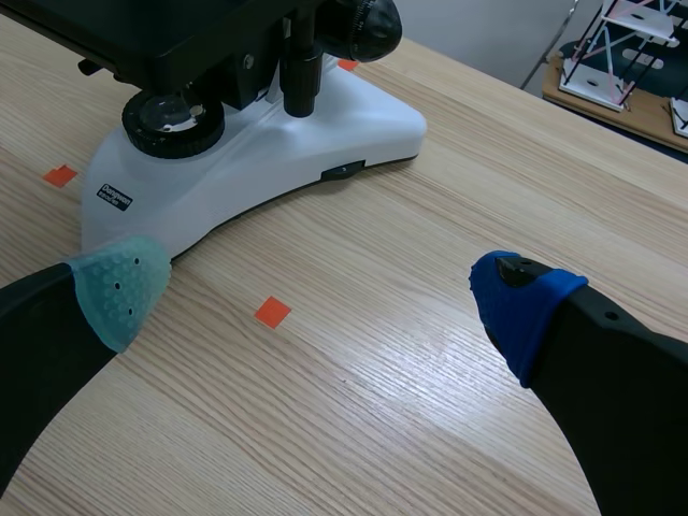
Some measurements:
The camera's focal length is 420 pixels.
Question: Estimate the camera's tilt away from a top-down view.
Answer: about 32 deg

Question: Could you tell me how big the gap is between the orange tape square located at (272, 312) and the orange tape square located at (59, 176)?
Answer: about 197 mm

